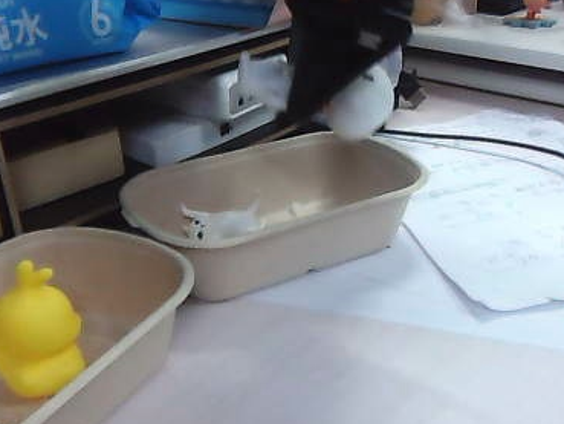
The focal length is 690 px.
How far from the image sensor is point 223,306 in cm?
38.8

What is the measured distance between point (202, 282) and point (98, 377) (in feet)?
0.39

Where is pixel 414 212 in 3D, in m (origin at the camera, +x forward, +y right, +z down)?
(0.487, 0.093, 0.000)

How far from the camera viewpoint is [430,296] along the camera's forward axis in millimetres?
394

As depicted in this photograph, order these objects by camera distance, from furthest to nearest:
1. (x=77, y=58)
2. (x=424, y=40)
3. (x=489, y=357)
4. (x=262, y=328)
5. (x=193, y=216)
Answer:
(x=424, y=40), (x=193, y=216), (x=77, y=58), (x=262, y=328), (x=489, y=357)

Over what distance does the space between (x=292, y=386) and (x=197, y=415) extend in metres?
0.05

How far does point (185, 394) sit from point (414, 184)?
190mm

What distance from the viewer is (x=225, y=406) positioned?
0.32 meters

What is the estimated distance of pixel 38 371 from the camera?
31.5 cm

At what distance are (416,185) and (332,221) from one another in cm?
6.1

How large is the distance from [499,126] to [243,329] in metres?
0.37

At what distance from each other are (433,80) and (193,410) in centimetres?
53.8

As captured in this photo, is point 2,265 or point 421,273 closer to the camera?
point 2,265

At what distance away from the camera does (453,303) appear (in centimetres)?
38.7

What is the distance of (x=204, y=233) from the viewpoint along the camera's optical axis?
0.43 metres

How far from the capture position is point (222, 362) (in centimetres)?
34.4

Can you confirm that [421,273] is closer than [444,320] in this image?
No

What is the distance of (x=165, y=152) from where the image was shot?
0.45 m

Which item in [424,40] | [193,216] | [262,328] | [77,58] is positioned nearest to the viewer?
[262,328]

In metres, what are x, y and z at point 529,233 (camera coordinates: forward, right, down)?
(0.457, 0.164, 0.014)

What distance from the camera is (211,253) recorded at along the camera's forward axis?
1.202ft

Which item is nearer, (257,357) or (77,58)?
(257,357)

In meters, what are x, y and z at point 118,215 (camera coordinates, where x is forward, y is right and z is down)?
(0.423, -0.099, 0.002)
